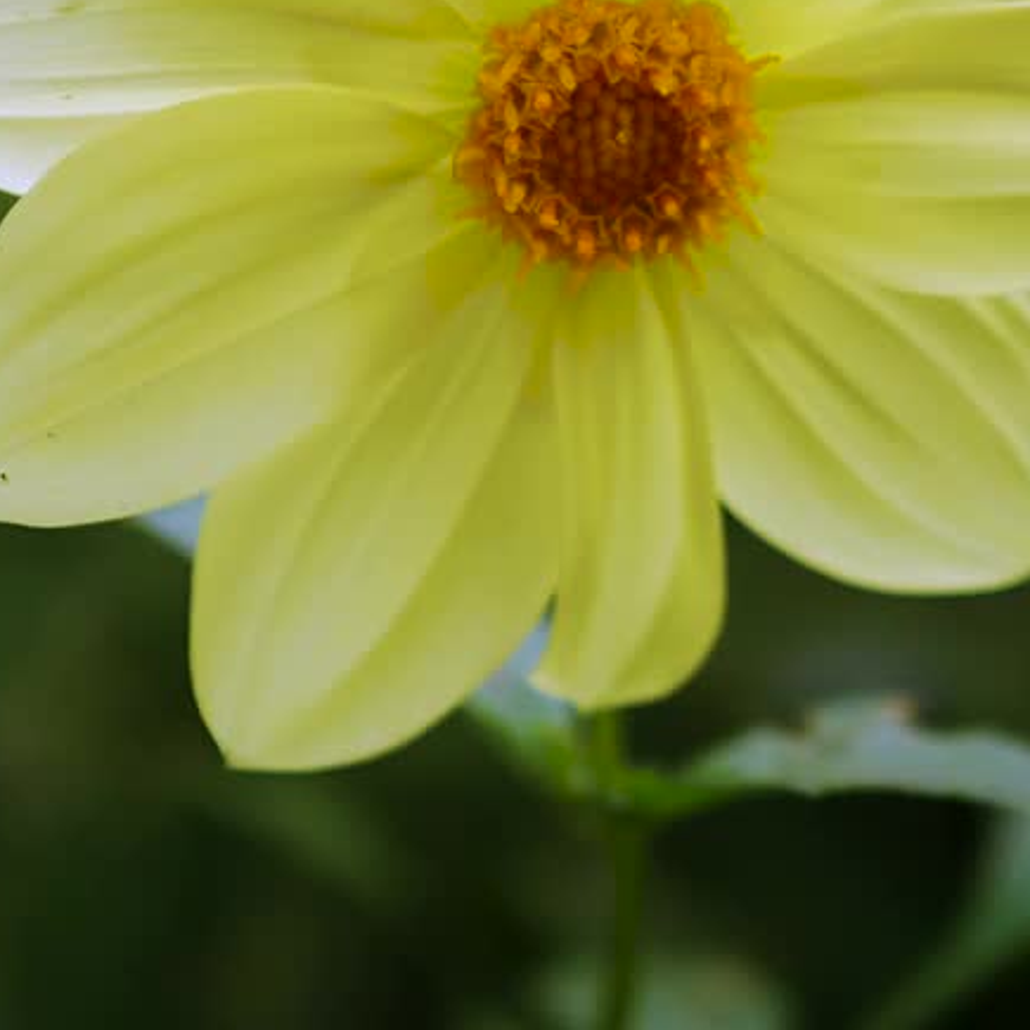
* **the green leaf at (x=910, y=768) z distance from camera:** 0.184 metres
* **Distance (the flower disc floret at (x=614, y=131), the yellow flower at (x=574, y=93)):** 0.005 metres
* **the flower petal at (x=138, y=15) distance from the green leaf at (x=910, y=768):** 0.059 metres
